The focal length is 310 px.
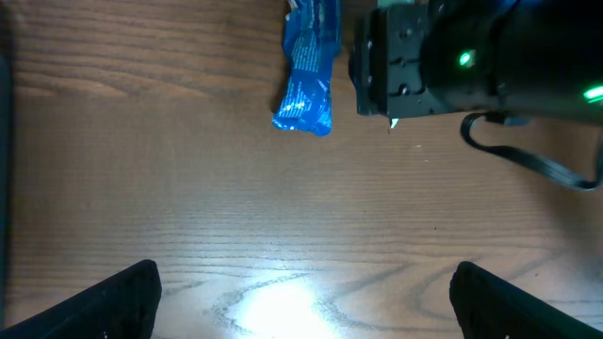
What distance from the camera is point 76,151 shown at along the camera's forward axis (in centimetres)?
28.1

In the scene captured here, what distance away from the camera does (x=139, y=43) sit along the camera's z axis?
11.19 inches

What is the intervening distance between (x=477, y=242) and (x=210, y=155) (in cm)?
30.5

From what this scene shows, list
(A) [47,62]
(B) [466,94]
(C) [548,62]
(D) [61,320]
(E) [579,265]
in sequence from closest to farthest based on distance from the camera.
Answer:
(D) [61,320] → (C) [548,62] → (B) [466,94] → (A) [47,62] → (E) [579,265]

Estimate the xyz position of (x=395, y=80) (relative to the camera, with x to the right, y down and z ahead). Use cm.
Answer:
(5.4, -5.3, 18.1)

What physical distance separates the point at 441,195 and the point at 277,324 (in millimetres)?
222

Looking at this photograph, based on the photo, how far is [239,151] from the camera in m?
0.302

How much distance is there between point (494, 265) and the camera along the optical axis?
0.348 meters

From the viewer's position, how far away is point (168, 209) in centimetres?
29.5

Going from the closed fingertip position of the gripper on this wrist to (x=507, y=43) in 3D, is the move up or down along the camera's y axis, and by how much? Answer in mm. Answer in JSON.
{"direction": "up", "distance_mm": 85}

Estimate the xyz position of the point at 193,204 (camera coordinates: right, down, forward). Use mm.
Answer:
(-108, 34, 298)

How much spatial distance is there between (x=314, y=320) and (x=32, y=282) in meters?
0.270

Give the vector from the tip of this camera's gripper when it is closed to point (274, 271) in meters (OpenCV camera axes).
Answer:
(-0.030, 0.070, 0.217)

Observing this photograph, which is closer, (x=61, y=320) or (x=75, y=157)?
(x=61, y=320)

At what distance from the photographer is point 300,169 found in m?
0.311

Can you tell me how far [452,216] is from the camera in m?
0.338

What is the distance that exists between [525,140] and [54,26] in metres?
0.494

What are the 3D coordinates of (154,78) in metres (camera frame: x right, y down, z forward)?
(-0.141, -0.087, 0.288)

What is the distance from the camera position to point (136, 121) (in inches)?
11.30

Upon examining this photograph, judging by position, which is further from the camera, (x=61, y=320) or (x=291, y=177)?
(x=291, y=177)

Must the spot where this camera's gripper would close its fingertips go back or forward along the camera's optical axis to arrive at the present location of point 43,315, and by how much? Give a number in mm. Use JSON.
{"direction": "back", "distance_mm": 34}

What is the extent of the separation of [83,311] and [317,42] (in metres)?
0.264

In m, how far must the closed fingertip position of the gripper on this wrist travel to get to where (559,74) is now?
0.111

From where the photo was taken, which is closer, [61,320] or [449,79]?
[61,320]

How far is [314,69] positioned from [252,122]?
0.261 ft

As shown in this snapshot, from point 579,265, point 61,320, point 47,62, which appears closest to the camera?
point 61,320

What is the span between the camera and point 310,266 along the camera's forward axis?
31.7cm
